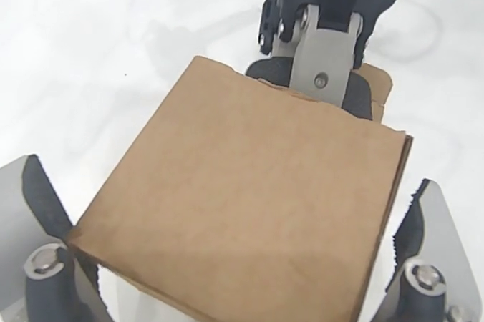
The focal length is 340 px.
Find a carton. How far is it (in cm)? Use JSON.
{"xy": [250, 206], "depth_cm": 10.2}
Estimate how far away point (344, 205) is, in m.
0.103
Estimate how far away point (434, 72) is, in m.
0.235
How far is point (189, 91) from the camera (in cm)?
12.2
